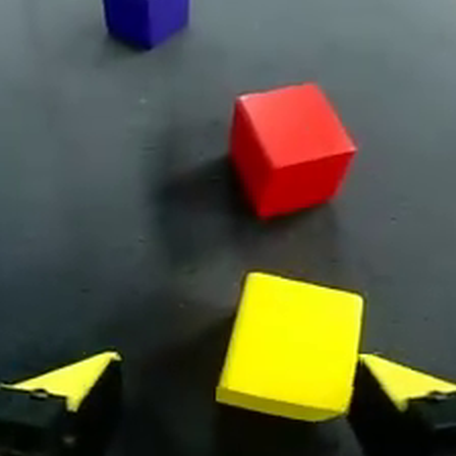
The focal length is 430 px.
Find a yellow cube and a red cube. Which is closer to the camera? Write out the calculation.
Yellow cube: pixel (294, 345), depth ≈ 9.8 cm
Red cube: pixel (290, 145), depth ≈ 13.0 cm
Depths: 9.8 < 13.0
Closer to the camera: yellow cube
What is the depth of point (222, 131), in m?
0.170
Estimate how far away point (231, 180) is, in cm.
15.7
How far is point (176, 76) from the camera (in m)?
0.186
